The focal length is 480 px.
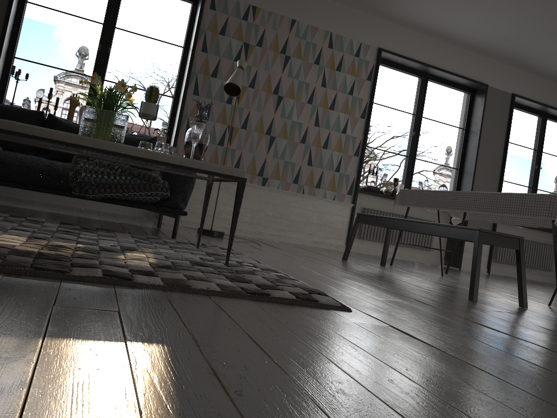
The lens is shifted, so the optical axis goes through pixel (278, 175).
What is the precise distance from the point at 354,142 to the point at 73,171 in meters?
3.63

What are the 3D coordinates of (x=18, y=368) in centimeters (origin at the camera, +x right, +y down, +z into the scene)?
(-43, 31, 79)

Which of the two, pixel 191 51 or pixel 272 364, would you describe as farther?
pixel 191 51

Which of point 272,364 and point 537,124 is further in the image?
point 537,124

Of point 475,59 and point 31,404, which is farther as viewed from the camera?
point 475,59

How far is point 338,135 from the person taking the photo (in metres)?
5.95

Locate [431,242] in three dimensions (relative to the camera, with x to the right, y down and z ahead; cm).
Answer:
(212, 92, 667)

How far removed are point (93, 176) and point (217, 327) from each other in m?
2.35

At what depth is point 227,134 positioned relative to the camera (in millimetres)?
5437

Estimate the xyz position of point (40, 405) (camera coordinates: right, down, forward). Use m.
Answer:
(-0.34, 0.32, 0.68)

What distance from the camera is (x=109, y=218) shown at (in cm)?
441

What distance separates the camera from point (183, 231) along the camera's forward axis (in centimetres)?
450

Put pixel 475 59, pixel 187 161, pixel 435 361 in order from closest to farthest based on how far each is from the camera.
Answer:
pixel 435 361
pixel 187 161
pixel 475 59

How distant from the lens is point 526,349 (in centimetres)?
175

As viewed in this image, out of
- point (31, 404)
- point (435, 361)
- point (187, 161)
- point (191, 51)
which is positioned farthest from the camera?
point (191, 51)

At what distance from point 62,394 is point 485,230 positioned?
2.89 meters

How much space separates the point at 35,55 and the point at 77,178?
111ft

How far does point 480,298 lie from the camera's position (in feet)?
10.7

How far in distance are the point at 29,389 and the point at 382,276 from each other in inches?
121

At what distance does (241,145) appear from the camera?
550 centimetres

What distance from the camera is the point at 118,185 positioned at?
11.0 ft

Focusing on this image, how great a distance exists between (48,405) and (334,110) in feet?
17.9

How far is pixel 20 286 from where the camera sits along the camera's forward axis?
4.37ft
